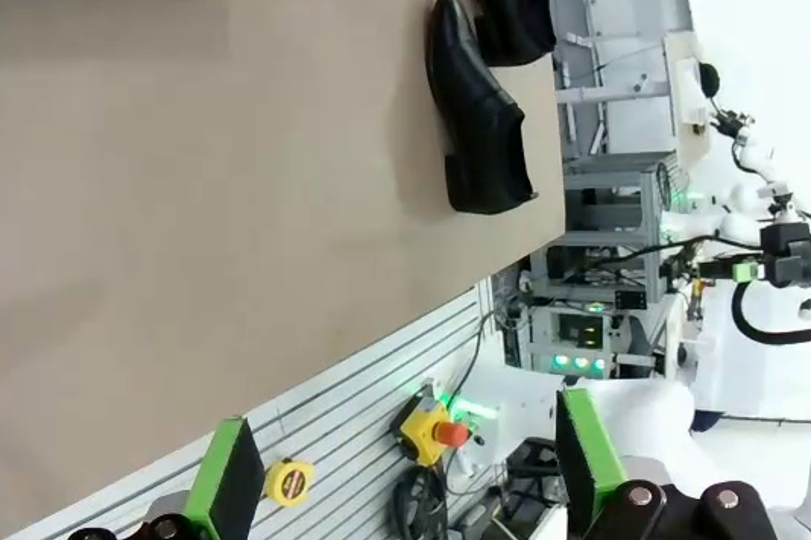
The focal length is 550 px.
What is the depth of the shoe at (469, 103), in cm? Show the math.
True size: about 8.7 cm
Opposite edges: (439, 109), (511, 97)
Apparent size = sqrt((511 - 439)^2 + (109 - 97)^2) = 73 px
Depth = focal length * true size / apparent size = 550 * 8.7 / 73 = 65.5 cm
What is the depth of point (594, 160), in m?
3.096
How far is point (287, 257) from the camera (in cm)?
48.1
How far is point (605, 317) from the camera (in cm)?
268.1
